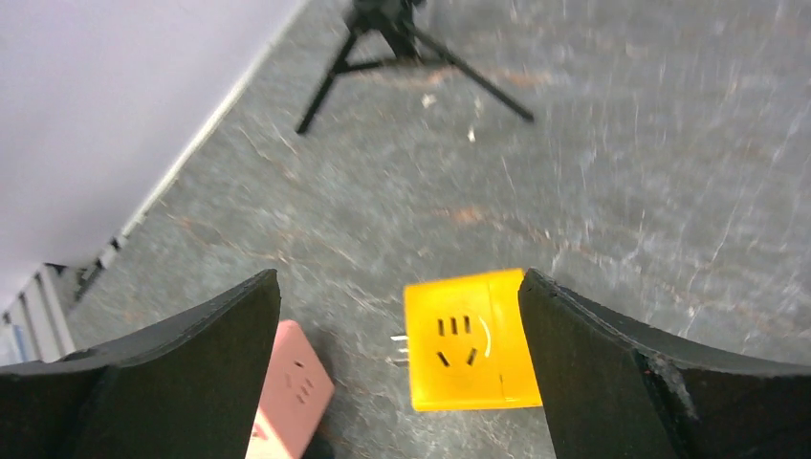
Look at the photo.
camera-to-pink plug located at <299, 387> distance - 23.8 cm
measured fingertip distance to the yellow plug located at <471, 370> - 6.4 cm
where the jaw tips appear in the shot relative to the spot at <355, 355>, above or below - above
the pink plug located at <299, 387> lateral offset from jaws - left by 5.8 cm
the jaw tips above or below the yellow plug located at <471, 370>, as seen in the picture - above
